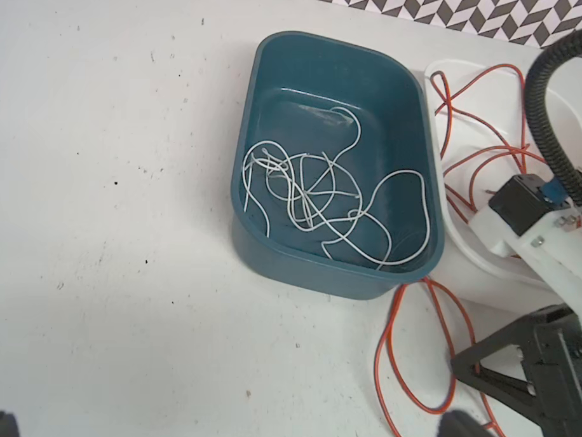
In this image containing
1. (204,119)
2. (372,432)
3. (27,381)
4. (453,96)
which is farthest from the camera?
(453,96)

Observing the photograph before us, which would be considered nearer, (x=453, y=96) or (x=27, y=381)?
(x=27, y=381)

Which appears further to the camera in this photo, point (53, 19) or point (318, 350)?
point (53, 19)

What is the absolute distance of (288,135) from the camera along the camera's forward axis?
0.462m

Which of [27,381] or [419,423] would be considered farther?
[419,423]

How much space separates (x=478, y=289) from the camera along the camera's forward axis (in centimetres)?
40.1

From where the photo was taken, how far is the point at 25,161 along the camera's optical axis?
0.349 m

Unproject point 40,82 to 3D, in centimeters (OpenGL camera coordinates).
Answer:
(-26.5, 13.4, -39.9)

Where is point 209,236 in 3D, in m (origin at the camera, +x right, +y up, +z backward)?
(-0.073, -0.015, -0.373)

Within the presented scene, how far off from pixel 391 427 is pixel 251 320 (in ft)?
0.391

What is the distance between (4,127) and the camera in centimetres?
35.9

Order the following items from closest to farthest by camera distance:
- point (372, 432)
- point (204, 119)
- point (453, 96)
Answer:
point (372, 432), point (204, 119), point (453, 96)

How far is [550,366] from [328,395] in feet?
0.448

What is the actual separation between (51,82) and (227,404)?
1.125ft

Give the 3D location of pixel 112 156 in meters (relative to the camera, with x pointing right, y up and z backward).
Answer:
(-0.171, 0.055, -0.382)

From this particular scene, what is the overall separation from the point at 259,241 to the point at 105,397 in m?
0.148

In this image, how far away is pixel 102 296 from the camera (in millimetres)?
314

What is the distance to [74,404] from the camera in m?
0.273

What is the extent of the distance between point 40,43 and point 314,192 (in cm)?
34.4

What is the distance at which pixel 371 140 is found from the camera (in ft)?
1.621

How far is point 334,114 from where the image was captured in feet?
1.656

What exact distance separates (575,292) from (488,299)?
0.120 meters

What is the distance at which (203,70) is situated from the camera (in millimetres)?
486
